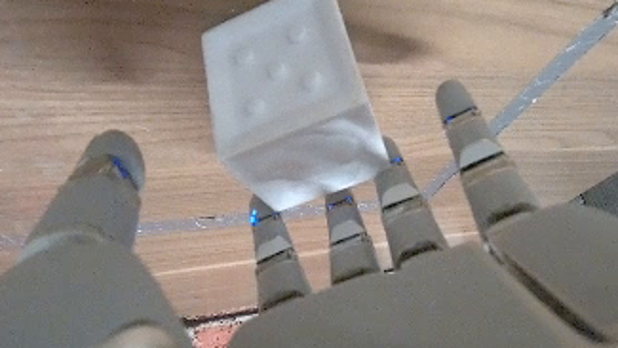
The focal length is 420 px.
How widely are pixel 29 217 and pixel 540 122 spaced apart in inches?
13.02

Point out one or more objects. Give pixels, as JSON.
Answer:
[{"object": "small white cube", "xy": [288, 113]}]

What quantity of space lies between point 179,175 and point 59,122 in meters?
0.07

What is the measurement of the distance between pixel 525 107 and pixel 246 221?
205 mm

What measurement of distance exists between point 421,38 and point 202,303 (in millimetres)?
406

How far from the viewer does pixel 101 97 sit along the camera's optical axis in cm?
18.1

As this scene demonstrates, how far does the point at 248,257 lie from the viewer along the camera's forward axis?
393 millimetres

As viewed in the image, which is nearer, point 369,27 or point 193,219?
point 369,27

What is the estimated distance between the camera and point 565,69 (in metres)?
0.24

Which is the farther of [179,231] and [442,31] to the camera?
[179,231]

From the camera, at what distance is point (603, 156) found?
369 mm

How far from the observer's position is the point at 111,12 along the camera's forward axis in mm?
147

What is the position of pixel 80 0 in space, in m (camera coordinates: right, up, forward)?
(-0.076, 0.053, 0.141)

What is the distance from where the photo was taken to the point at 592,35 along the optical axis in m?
0.22

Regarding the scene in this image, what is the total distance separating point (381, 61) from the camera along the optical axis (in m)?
0.20

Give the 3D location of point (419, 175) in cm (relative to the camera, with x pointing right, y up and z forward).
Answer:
(8.3, -0.2, 32.0)

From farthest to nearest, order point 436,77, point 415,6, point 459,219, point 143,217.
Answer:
1. point 459,219
2. point 143,217
3. point 436,77
4. point 415,6

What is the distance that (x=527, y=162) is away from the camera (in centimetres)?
34.4
